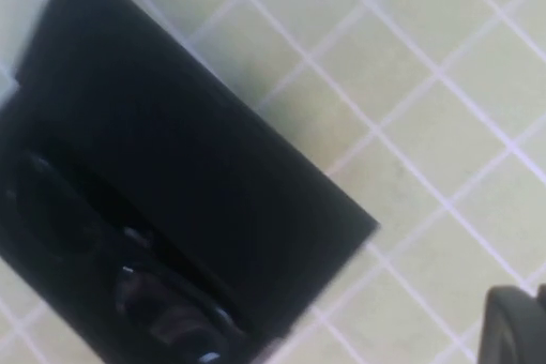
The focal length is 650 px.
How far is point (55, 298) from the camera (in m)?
0.296
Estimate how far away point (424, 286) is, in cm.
31.6
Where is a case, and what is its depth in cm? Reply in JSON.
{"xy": [194, 173], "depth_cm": 27.3}
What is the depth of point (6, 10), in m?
0.365
